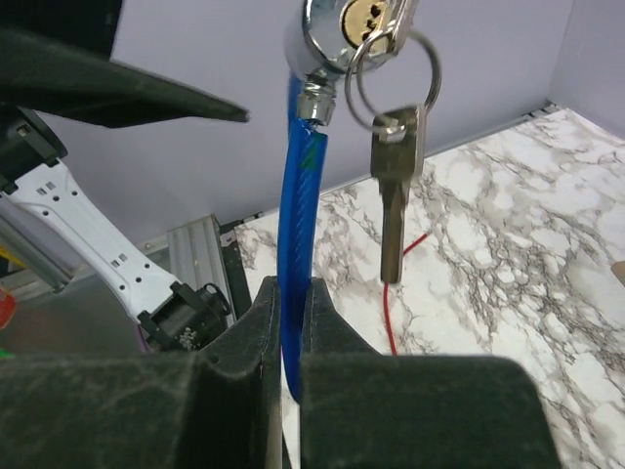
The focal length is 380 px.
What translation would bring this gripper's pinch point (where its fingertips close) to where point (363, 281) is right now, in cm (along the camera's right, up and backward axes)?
(8.0, -4.9, -43.4)

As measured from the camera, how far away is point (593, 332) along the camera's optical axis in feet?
1.537

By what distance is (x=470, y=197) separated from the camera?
0.655 metres

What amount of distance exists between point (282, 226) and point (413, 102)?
2.203 ft

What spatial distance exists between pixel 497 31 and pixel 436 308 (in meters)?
0.510

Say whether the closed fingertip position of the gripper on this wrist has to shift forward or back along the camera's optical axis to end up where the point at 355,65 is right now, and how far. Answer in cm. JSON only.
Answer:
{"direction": "back", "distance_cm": 5.3}

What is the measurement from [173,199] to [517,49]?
0.697m

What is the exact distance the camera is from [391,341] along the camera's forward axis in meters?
0.507

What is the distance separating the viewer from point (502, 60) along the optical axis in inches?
28.22

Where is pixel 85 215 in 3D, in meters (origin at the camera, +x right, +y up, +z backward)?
(-0.249, 0.023, -0.413)

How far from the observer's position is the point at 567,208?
60.0 centimetres

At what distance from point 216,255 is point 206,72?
299 mm

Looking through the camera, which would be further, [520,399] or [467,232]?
[467,232]

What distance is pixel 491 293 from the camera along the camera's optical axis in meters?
0.529

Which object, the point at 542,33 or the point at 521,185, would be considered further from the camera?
the point at 542,33

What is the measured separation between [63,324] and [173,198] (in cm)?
27.7

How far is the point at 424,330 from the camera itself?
513 millimetres

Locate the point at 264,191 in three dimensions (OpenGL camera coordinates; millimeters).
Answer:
(-99, 89, -749)

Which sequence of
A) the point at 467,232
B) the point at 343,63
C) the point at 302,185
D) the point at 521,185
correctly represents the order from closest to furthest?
the point at 343,63
the point at 302,185
the point at 467,232
the point at 521,185

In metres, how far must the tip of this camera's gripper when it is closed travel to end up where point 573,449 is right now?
0.422

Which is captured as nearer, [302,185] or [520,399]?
[520,399]

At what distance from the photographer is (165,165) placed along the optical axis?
2.125 ft

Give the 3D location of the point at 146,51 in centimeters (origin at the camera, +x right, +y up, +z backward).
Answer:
(-23.1, 25.5, -52.2)

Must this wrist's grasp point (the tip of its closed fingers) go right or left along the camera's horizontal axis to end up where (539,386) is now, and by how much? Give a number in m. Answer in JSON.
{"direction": "right", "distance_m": 0.267}

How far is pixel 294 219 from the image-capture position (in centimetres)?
12.1

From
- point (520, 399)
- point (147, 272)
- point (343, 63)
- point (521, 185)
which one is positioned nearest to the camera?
point (520, 399)
